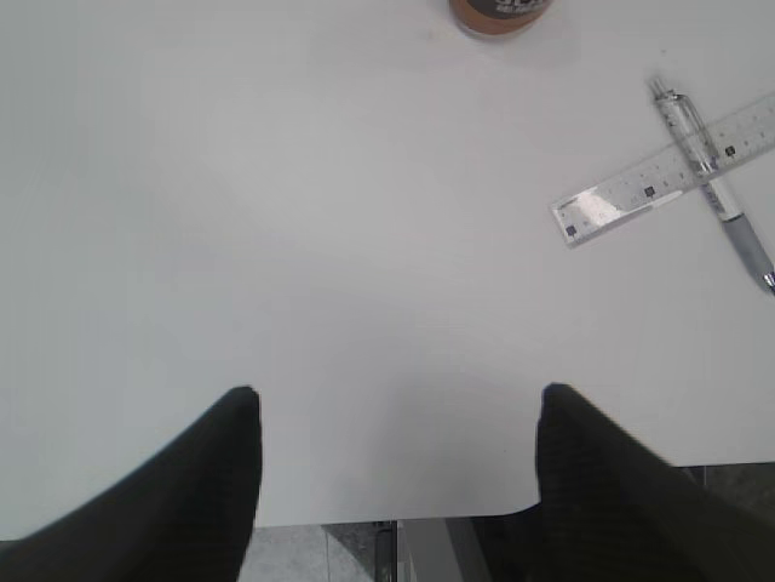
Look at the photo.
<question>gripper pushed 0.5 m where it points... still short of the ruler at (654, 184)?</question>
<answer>no</answer>
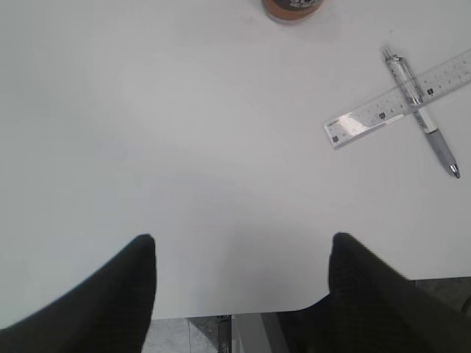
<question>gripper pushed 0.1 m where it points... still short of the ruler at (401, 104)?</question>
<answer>yes</answer>
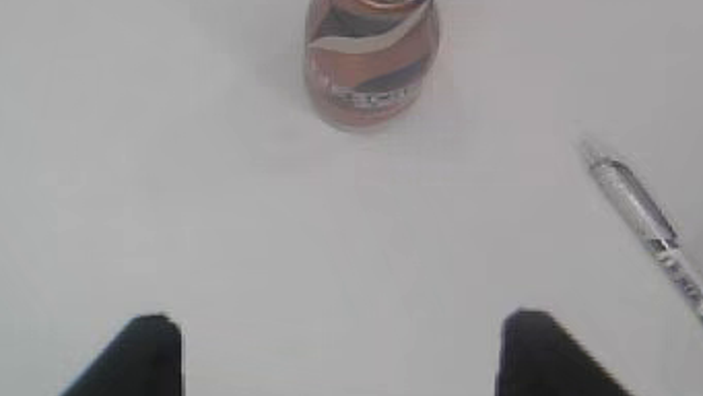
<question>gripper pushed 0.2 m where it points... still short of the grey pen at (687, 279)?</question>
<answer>yes</answer>
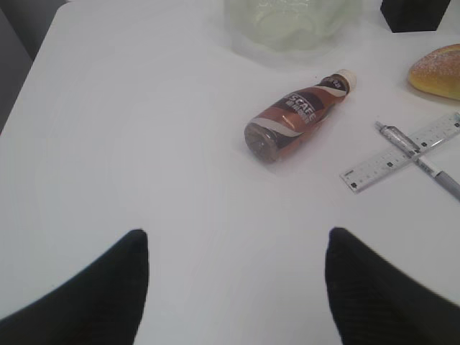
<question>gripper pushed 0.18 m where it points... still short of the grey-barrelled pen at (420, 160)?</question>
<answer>yes</answer>
